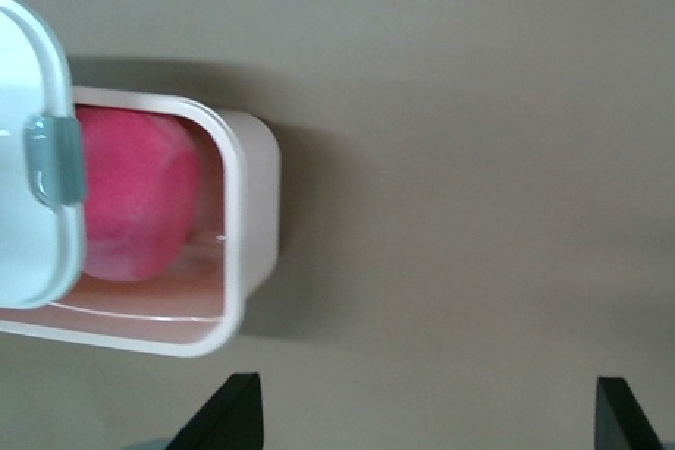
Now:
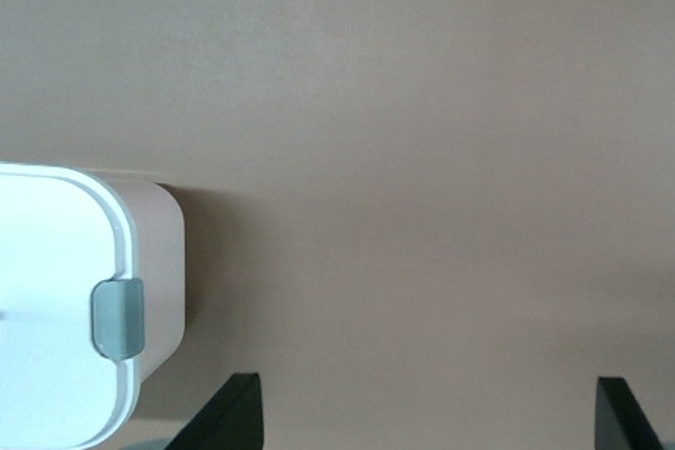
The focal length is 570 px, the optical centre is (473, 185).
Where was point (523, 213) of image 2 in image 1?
[612, 163]
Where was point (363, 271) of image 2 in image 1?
[448, 212]
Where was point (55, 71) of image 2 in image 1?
[161, 1]
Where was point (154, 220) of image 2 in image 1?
[257, 151]
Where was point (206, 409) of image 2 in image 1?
on the gripper
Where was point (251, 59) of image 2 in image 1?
out of view
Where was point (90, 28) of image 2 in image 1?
out of view
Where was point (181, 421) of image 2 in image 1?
[272, 340]
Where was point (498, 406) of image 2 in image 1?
[572, 351]
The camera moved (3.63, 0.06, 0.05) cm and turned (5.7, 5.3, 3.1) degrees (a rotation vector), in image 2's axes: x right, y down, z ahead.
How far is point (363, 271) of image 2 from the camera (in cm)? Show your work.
In image 1: (448, 212)
Lens distortion: small
Corrected for the turn = (448, 212) rotated by (-5.7, -5.3, -3.1) degrees = (397, 273)
Shift in x = 397 - 363 = 34 px
Pixels from centre = 397 - 473 = -76 px
Depth = (focal length * move right - pixels from centre * move ahead) / shift = (570 * 3.63 - (-76) * 0.05) / 34 = (2069.1 - (-3.8)) / 34 = 2072.9 / 34 = 61.0 cm
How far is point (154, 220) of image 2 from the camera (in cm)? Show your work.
In image 1: (257, 151)
Lens distortion: small
Corrected for the turn = (257, 151) rotated by (-5.7, -5.3, -3.1) degrees = (194, 221)
Shift in x = 194 - 154 = 40 px
Pixels from centre = 194 - 473 = -279 px
Depth = (focal length * move right - pixels from centre * move ahead) / shift = (570 * 3.63 - (-279) * 0.05) / 40 = (2069.1 - (-13.95)) / 40 = 2083.05 / 40 = 52.1 cm
